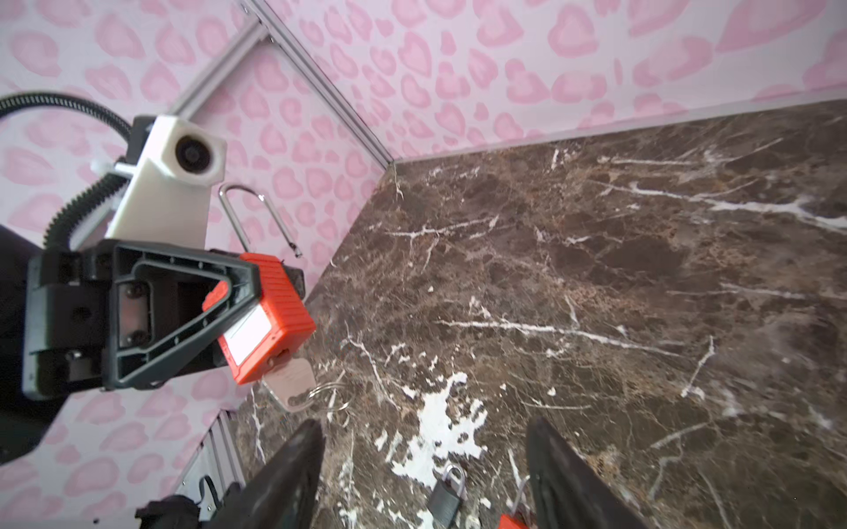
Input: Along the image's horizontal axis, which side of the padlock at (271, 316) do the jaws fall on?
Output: right
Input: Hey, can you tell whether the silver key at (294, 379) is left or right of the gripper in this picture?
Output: left
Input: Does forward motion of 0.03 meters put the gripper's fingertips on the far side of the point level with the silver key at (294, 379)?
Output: no
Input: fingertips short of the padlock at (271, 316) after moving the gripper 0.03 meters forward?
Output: yes
